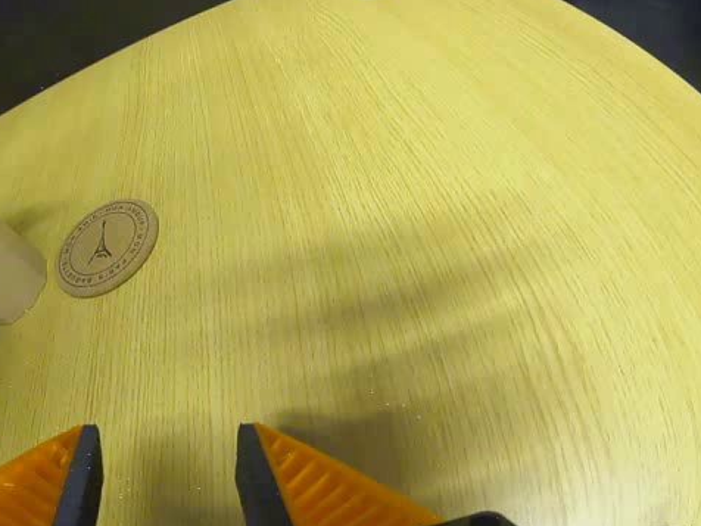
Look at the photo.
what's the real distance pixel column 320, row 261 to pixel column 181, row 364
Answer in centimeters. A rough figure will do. ~9 cm
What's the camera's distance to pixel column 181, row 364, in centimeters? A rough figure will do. ~23 cm
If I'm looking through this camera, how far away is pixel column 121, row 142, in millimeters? ~380 mm
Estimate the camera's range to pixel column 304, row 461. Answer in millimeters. ~128 mm
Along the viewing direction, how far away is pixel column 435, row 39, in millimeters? ~348 mm
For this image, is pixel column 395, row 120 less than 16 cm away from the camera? no
